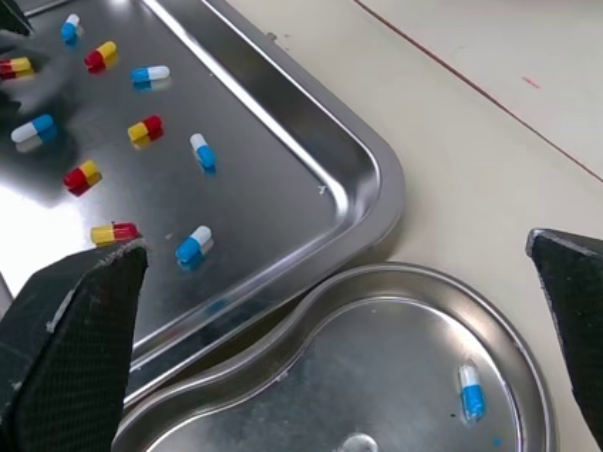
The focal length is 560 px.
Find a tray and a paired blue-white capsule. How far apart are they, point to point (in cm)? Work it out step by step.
Tray: pixel (349, 390), depth ≈ 21.9 cm
Paired blue-white capsule: pixel (472, 393), depth ≈ 21.4 cm
Difference in the image plane ≈ 4.7 cm
Depth difference = 21.9 - 21.4 = 0.5 cm
Total distance = √(difference in the image plane² + depth difference²) = √(4.7² + 0.5²) = 4.7 cm
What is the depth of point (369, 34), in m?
0.354
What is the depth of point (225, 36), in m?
0.335
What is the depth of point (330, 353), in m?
0.226
